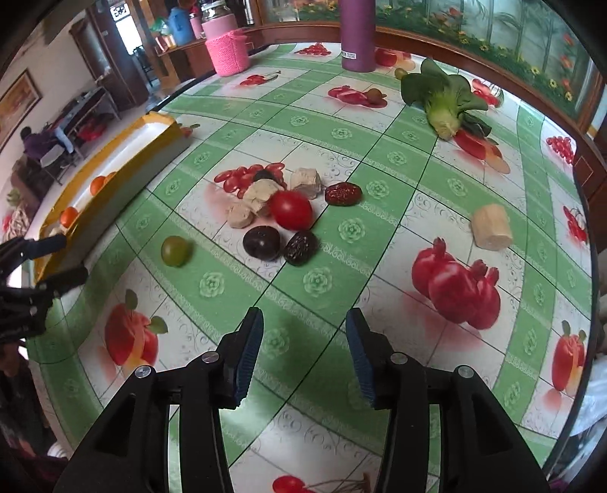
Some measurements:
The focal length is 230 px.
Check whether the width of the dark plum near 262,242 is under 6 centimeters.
yep

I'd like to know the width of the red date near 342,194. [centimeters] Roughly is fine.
2 centimeters

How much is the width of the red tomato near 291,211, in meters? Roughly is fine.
0.03 meters

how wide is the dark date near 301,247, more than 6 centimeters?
nope

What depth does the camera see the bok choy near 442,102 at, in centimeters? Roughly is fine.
20 centimeters

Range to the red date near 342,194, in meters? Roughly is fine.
0.18 meters

